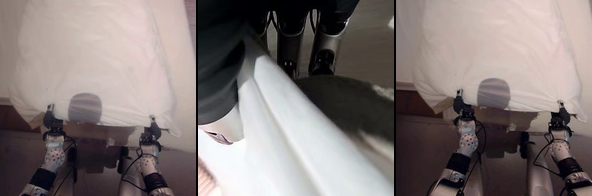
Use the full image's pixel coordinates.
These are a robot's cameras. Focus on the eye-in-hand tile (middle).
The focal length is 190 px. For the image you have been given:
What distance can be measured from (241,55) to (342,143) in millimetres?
63

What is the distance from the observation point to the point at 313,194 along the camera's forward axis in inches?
3.66

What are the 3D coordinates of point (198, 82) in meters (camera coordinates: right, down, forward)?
(-0.042, -0.007, 0.078)

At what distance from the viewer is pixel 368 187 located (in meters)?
0.09

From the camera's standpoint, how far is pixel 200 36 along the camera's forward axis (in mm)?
68

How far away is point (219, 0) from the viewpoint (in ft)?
0.22

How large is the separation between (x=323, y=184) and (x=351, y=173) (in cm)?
1.4

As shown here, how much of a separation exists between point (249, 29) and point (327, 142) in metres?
0.07

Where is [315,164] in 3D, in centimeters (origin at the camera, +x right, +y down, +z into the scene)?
(0.9, 3.2, 9.2)

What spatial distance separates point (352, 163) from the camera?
0.09m

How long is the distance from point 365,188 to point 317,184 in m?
0.02

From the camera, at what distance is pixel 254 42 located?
97 millimetres

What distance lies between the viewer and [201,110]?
0.08 metres

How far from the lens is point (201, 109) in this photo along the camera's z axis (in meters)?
0.08
